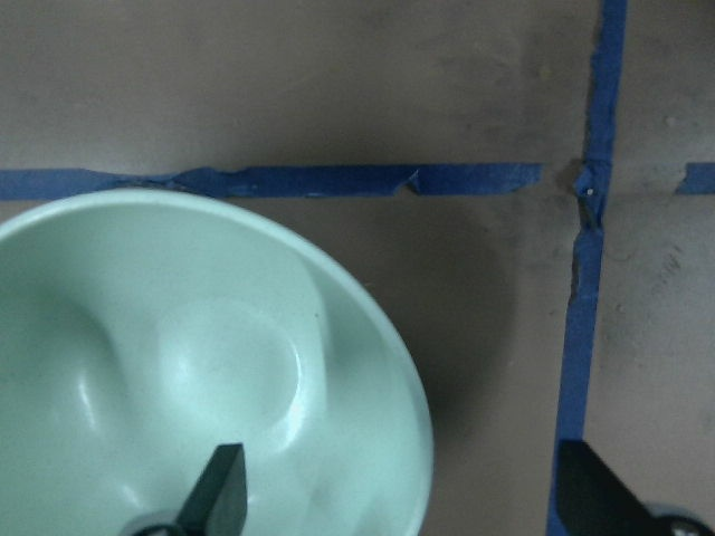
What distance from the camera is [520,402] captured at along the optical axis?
0.608 feet

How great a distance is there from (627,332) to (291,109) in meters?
0.14

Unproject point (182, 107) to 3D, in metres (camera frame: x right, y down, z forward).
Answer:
(-0.055, -0.050, 0.163)

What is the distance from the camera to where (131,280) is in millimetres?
157

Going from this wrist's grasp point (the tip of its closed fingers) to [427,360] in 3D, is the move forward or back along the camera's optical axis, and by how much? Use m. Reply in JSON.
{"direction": "forward", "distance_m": 0.022}

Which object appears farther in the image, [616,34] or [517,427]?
[517,427]

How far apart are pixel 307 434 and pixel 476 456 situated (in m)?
0.06

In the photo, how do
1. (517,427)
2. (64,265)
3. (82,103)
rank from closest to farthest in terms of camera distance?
(64,265)
(82,103)
(517,427)

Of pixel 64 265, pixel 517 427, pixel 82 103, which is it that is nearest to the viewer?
pixel 64 265

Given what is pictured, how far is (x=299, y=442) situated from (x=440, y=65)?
0.428 ft

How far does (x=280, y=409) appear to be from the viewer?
0.584 feet

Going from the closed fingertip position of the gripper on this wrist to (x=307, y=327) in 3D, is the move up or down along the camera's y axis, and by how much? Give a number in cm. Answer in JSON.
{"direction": "up", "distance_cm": 3.9}

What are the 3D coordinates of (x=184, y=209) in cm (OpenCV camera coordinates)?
(-4.2, -1.4, 12.4)

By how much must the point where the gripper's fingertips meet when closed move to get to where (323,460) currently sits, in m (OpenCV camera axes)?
(-0.024, 0.005, 0.009)

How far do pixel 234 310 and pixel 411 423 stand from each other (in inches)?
2.79

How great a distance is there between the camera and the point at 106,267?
15.0 cm

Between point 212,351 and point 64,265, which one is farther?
point 212,351

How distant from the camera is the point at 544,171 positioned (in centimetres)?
16.6

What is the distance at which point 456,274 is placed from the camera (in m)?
0.17

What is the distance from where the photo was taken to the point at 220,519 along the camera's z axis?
11.9cm

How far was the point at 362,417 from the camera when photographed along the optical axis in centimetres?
15.6

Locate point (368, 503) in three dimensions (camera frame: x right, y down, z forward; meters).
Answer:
(0.002, 0.068, 0.151)

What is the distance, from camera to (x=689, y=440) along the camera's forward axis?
0.19 metres

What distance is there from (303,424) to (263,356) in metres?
0.03

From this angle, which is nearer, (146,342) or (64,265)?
(64,265)

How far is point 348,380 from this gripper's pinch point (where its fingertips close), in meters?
0.03

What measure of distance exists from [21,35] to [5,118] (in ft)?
0.09
